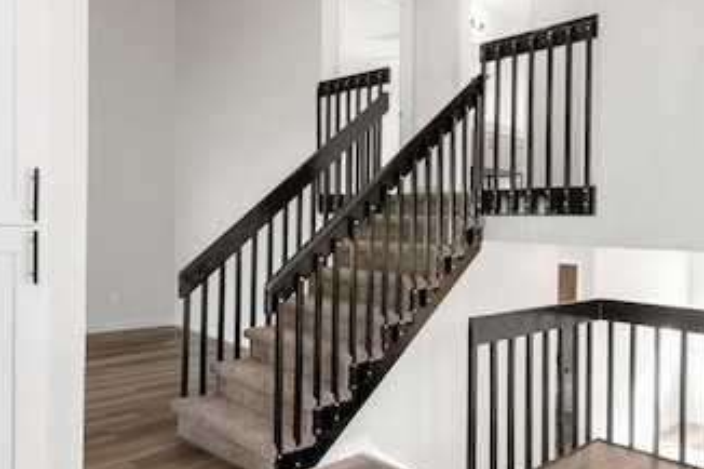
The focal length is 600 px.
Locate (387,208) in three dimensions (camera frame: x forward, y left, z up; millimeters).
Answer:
(3236, -219, 139)

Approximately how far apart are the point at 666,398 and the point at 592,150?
354cm

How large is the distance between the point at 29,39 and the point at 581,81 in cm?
364

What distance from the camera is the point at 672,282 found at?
539cm

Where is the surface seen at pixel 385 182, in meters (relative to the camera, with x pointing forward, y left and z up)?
(3.29, -0.21, 0.28)

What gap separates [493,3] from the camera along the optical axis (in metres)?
6.48

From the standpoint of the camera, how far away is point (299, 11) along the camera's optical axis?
18.9ft

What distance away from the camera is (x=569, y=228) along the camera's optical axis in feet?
11.1

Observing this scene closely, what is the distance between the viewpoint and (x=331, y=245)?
299cm

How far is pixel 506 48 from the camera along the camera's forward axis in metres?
3.78

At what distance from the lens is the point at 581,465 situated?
9.17ft

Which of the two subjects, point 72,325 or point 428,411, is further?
point 428,411

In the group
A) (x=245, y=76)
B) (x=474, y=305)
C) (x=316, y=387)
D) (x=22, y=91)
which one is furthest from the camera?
(x=245, y=76)

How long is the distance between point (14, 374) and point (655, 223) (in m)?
2.75

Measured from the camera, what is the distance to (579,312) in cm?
315

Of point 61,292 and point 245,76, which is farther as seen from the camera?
point 245,76

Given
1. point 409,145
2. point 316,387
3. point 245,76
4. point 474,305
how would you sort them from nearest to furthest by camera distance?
point 316,387, point 409,145, point 474,305, point 245,76

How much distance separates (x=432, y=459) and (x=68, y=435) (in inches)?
148

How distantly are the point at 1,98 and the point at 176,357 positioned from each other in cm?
416

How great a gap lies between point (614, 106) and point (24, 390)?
2905 millimetres

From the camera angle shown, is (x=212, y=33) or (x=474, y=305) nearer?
(x=474, y=305)

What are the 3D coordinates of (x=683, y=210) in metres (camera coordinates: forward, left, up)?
(2.79, -1.70, 0.12)

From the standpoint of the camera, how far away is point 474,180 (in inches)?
152
